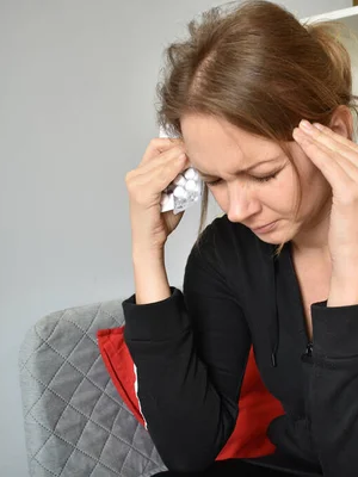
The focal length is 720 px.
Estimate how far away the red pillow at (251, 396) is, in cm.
150.9
